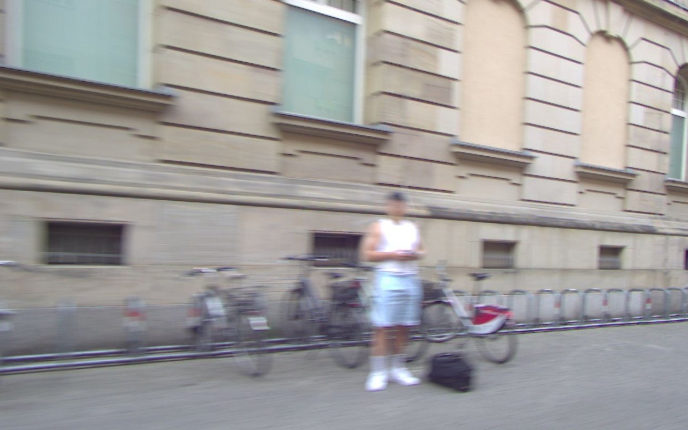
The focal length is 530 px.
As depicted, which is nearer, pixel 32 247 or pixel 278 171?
pixel 32 247

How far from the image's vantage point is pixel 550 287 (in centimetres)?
922

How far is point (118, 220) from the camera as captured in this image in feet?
20.1

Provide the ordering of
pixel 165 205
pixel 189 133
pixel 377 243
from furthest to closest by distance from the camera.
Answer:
pixel 189 133 > pixel 165 205 > pixel 377 243

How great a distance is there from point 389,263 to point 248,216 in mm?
2541

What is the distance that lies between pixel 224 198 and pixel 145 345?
78.9 inches

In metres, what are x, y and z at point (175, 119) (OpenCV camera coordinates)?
(-2.16, -1.16, 6.83)

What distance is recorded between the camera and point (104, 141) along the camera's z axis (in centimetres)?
639

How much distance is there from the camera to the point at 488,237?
9.35 m

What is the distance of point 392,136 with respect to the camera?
8599mm

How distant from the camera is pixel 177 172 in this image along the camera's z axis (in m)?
6.75

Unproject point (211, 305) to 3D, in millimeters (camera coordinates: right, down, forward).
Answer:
(-1469, 958, 5769)

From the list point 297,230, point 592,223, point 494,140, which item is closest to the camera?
point 297,230

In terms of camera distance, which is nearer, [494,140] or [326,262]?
[326,262]

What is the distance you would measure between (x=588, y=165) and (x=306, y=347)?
7.65 meters

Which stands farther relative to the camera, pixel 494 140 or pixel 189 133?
pixel 494 140

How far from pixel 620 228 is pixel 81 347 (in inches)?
420

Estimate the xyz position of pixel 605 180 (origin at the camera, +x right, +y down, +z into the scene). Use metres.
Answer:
(5.65, -0.70, 11.66)

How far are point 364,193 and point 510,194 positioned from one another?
3.50 meters

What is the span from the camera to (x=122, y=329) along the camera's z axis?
232 inches

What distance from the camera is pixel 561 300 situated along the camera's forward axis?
34.0 feet

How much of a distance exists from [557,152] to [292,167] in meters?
5.94

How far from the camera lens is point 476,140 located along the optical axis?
31.8ft
